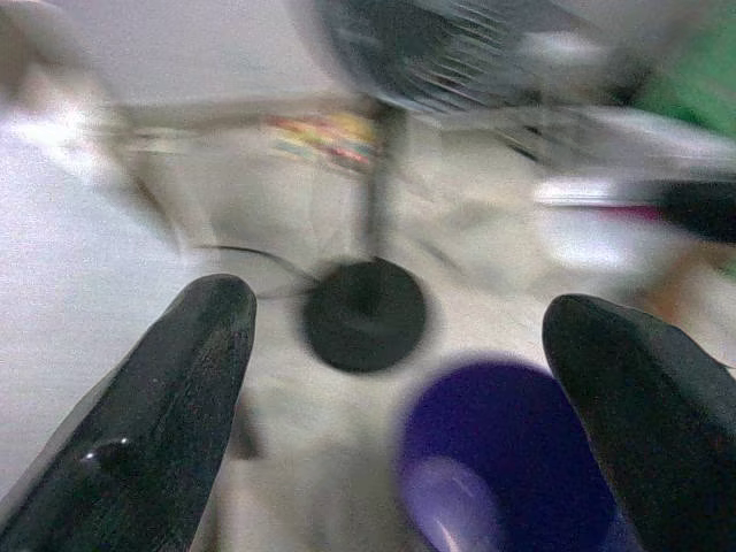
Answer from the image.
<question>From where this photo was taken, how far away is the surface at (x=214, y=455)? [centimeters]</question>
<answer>8</answer>
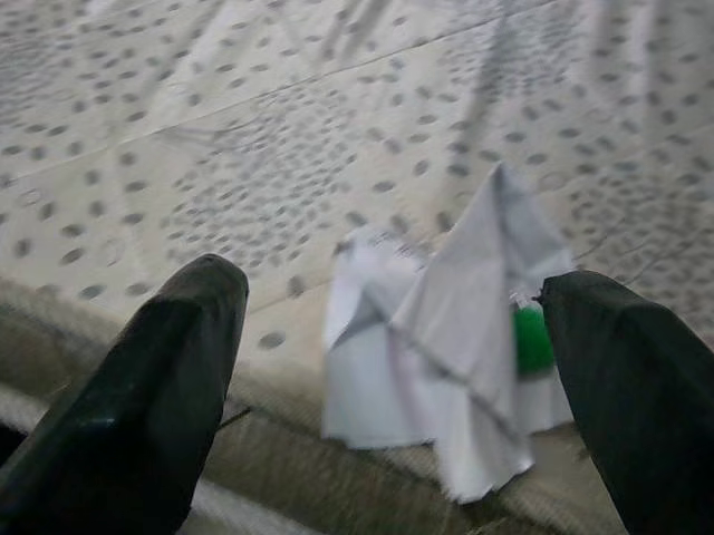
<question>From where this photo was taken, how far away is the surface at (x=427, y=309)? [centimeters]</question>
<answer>16</answer>
